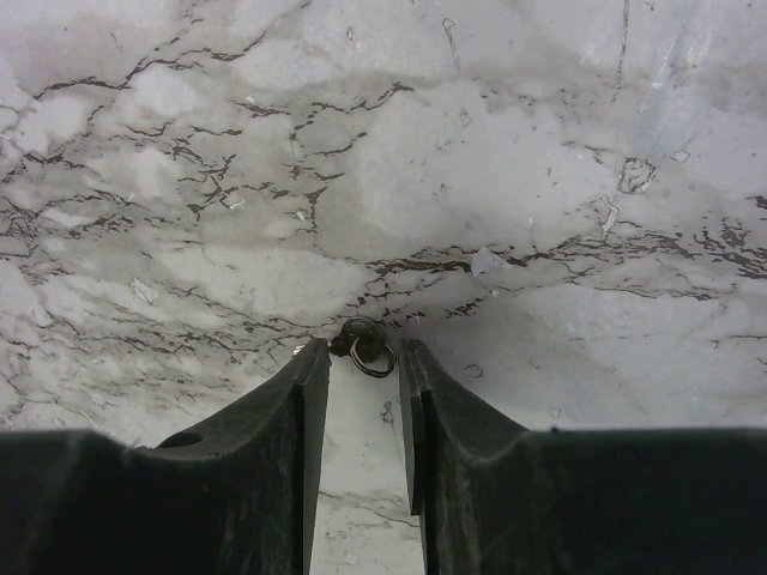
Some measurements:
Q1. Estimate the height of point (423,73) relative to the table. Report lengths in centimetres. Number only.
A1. 0.0

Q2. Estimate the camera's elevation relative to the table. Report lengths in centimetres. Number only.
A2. 12.9

